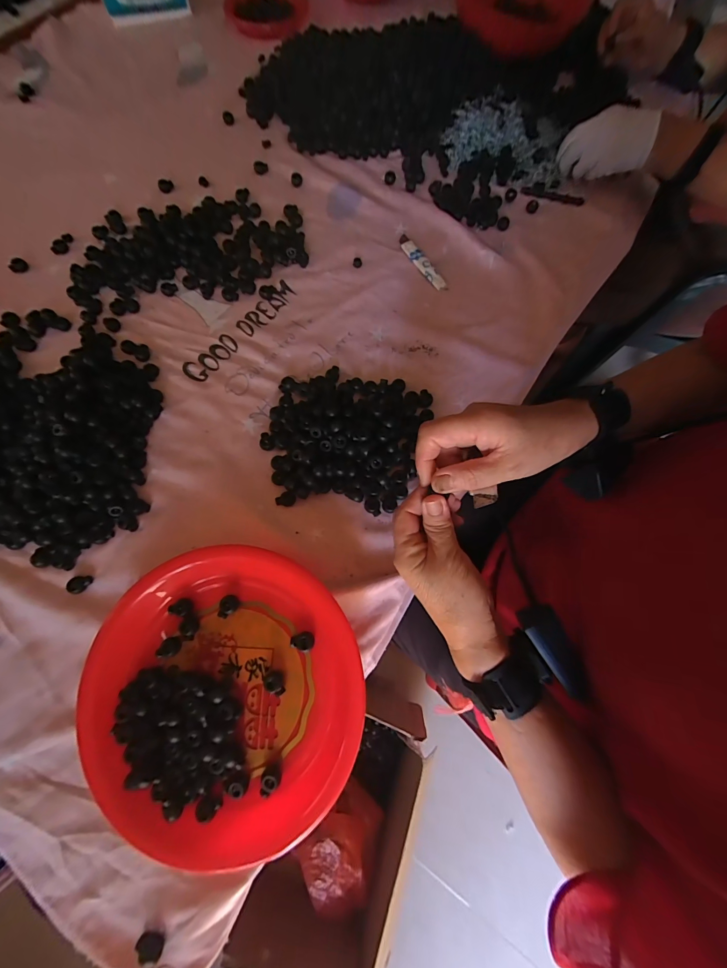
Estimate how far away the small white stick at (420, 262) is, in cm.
52.0
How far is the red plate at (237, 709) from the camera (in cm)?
33.0
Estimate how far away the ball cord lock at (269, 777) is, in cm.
31.4
